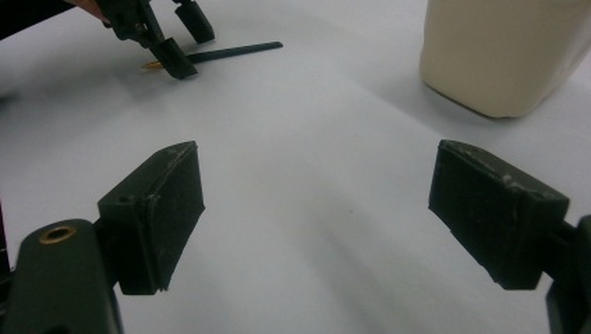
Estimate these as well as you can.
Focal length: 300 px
Q: Tell me if the spot at column 266, row 183 is nearer to the camera than 4 inches. Yes or no?
A: no
Q: Is a pen visible? Yes or no?
A: yes
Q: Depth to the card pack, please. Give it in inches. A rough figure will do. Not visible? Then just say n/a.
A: n/a
